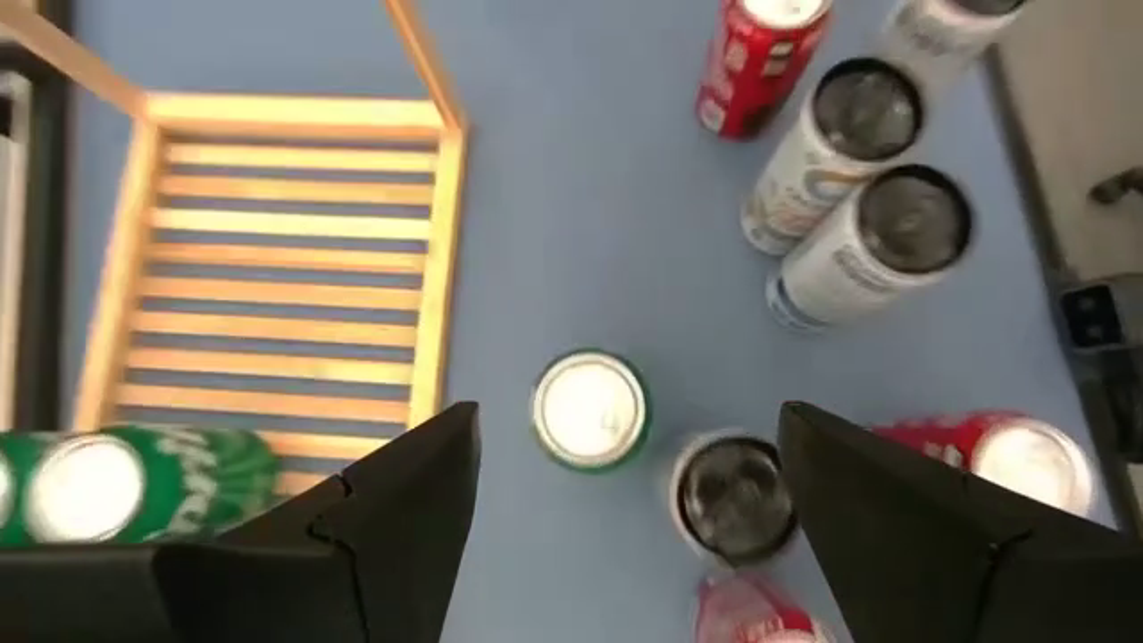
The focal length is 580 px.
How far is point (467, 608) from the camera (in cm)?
38.8
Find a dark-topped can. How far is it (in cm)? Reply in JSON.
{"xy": [733, 497], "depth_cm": 25.0}
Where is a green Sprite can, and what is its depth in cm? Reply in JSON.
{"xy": [590, 409], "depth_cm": 29.0}
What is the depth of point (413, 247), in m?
0.43
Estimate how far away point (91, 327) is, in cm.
43.3
